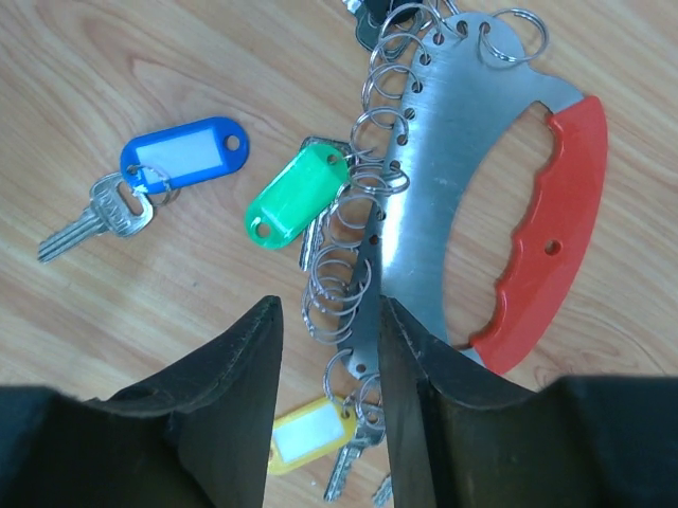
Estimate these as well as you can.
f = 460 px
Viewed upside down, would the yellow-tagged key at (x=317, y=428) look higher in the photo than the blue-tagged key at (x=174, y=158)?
Yes.
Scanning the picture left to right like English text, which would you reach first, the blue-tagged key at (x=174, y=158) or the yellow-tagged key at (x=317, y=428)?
The blue-tagged key.
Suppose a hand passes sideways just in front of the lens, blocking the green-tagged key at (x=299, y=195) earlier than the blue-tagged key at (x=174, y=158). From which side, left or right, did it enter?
Right.
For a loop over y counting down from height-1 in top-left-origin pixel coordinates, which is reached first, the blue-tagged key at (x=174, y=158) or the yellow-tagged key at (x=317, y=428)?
The yellow-tagged key.
